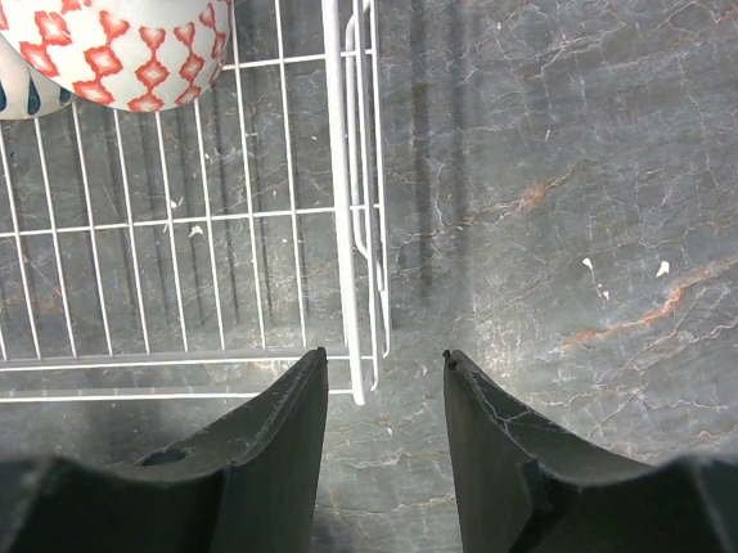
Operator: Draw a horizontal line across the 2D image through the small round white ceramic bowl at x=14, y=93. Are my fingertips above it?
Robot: No
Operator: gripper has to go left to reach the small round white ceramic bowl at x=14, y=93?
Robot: Yes
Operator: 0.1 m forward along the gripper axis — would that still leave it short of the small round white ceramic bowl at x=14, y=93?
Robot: Yes
